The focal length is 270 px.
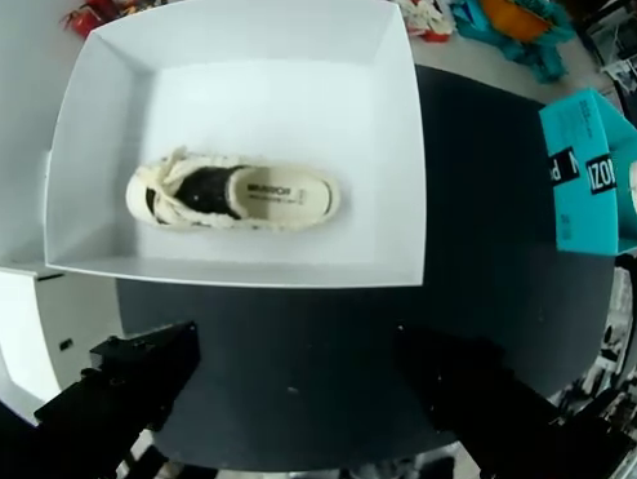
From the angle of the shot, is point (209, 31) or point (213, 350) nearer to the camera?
point (209, 31)

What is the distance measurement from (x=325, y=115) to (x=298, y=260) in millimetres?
195

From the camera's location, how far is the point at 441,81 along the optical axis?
355mm

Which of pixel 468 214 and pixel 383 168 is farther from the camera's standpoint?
pixel 468 214

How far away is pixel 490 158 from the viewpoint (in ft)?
1.208

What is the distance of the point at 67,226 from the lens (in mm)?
217

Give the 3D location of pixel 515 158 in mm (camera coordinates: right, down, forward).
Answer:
(351, -138, 374)

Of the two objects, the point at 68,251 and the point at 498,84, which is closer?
the point at 68,251

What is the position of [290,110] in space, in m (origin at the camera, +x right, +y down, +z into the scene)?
(-0.035, -0.173, 0.336)

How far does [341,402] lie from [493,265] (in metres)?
0.317

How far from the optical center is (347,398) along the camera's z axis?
1.176 feet

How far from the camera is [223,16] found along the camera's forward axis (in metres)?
0.225

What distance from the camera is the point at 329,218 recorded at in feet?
1.137

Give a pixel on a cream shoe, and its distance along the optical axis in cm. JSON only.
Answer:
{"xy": [235, 193], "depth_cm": 25.8}

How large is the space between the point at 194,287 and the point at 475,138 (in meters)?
0.475

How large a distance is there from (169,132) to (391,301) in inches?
15.30

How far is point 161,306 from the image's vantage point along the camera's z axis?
12.92 inches

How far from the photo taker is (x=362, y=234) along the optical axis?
13.82 inches
